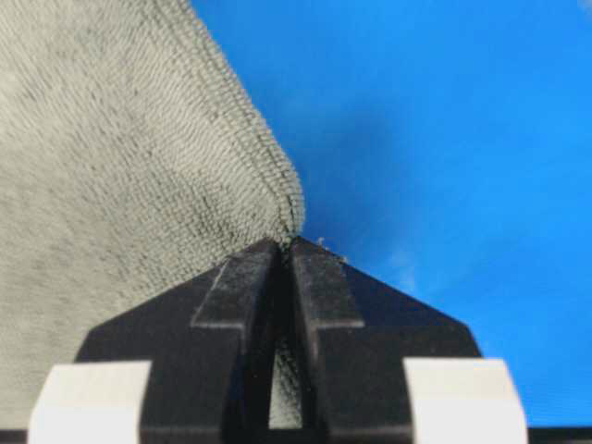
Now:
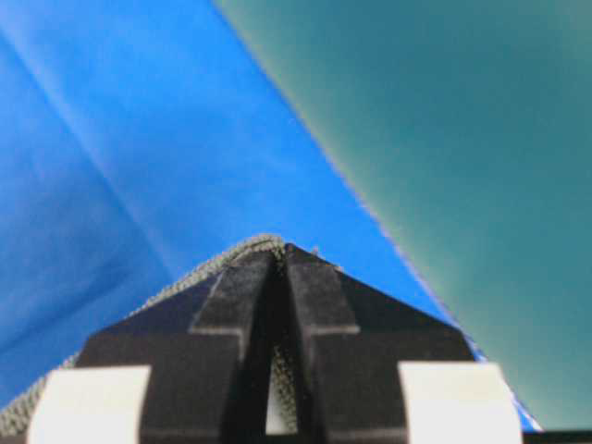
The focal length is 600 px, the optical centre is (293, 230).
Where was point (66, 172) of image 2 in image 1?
out of view
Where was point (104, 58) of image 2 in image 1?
out of view
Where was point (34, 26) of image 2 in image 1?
out of view
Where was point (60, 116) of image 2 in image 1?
out of view
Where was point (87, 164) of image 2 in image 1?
out of view
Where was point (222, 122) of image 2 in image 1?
out of view
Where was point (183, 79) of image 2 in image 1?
out of view
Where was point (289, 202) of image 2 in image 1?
out of view
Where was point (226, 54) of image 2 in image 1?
out of view
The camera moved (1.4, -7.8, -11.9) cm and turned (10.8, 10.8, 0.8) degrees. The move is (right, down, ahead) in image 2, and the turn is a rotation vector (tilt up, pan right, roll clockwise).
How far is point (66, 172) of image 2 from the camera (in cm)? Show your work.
Match in image 1: out of view, so can't triangulate
Depth ~ 37.0 cm
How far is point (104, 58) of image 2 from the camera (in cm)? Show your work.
Match in image 1: out of view, so can't triangulate
Depth ~ 40.2 cm
